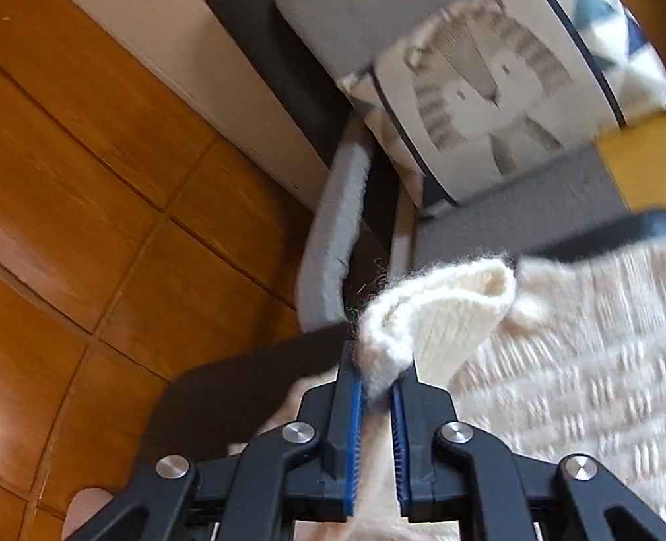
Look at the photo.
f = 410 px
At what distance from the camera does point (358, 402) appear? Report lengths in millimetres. 93 mm.
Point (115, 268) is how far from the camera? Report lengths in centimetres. 88.3 cm.
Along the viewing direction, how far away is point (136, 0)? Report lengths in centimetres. 92.2 cm.
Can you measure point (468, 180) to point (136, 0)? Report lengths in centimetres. 110.1 cm.
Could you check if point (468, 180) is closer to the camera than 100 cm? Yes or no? Yes.
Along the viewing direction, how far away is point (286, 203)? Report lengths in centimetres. 140.2 cm.
